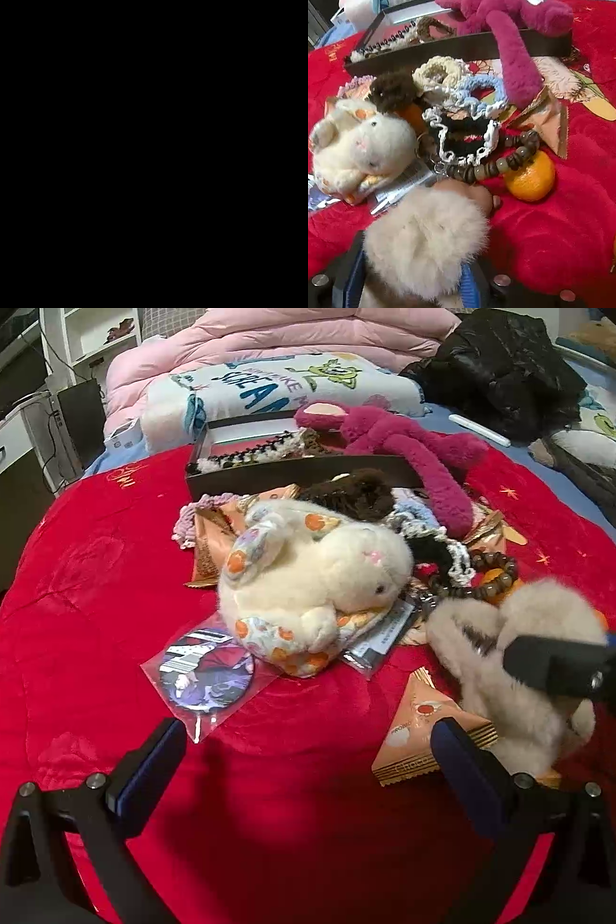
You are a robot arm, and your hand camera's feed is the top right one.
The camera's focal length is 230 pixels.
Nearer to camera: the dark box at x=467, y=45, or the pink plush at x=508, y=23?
the pink plush
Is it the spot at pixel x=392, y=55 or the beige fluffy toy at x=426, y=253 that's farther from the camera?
the spot at pixel x=392, y=55
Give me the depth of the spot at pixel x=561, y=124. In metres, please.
0.182m
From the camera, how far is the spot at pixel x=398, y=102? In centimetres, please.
17.1cm
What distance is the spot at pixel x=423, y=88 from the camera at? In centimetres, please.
21.7cm
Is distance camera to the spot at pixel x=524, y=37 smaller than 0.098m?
nope
